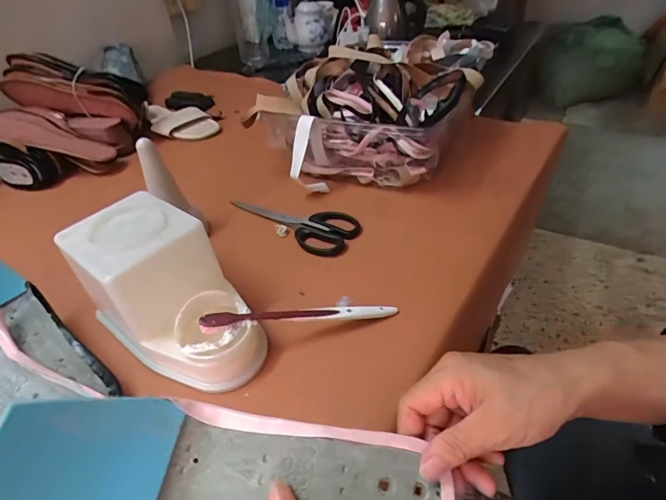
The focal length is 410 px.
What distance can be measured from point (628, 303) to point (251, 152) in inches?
49.96

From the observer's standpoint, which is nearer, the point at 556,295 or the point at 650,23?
the point at 556,295

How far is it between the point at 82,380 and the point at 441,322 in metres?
0.483

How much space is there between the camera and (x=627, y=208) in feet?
4.881

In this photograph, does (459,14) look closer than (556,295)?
Yes

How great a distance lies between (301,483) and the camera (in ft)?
0.786

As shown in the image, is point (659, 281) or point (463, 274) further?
point (659, 281)

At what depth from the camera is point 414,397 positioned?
0.885 feet

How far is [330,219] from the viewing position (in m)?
0.534

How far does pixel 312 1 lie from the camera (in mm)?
1030

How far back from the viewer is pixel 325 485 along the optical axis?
0.789 ft

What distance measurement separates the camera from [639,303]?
130.6 centimetres

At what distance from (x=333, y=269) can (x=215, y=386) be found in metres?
0.290

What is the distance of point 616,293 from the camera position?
4.381 ft

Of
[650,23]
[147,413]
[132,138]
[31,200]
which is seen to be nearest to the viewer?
[147,413]

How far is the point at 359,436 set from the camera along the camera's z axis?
25.5 centimetres

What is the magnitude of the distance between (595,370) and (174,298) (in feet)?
1.141

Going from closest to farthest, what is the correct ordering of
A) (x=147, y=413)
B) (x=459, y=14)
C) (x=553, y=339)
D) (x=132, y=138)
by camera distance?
(x=147, y=413), (x=132, y=138), (x=459, y=14), (x=553, y=339)

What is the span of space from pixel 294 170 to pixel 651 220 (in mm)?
1491

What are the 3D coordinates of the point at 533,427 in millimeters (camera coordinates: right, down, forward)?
(119, 105, 244)

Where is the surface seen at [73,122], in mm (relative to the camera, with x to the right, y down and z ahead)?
(-461, -227, 733)

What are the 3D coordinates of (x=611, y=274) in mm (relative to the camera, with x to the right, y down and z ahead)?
(927, 81, 1376)

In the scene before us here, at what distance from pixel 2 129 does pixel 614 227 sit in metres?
1.721
